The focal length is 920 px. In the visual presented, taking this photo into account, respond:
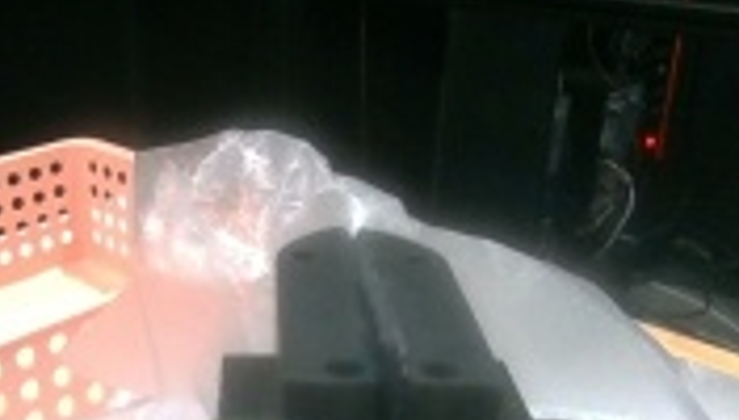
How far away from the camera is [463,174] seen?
1628 mm

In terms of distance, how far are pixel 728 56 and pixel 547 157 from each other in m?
0.473

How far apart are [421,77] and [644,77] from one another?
0.753 meters

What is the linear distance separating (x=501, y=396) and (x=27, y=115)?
1.415 m

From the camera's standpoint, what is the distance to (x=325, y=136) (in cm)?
166.7

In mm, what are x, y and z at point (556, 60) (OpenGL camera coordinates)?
(335, 268, -1733)

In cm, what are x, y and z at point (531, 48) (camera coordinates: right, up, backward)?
(27.8, 28.0, -166.7)

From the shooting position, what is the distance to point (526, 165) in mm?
1765

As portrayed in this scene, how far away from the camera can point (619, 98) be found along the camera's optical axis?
2.047 m

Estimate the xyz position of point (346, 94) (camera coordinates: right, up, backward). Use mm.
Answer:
(-45, 200, -1628)

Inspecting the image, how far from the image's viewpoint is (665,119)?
212.0cm

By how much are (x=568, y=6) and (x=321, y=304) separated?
114.6 cm

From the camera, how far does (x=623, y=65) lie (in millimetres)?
2099

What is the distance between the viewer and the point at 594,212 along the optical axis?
6.731ft

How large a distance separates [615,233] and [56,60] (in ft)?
4.115

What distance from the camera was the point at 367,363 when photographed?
0.084 meters

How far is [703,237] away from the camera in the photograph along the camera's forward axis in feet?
6.882
